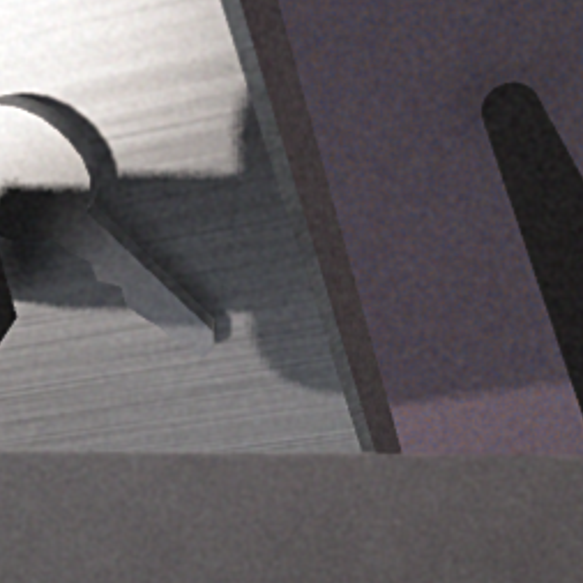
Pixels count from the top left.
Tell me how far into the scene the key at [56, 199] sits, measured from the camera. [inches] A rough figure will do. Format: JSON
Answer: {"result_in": 4}
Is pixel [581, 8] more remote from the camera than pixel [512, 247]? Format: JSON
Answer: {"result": false}
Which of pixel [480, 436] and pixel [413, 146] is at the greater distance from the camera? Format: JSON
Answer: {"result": "pixel [480, 436]"}
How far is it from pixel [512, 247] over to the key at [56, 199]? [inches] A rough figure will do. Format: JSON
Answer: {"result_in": 45}
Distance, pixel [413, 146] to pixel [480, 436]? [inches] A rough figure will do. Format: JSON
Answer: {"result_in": 26}
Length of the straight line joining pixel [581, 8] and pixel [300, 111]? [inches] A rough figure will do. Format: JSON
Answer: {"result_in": 38}
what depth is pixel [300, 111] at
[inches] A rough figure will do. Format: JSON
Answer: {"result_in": 5}
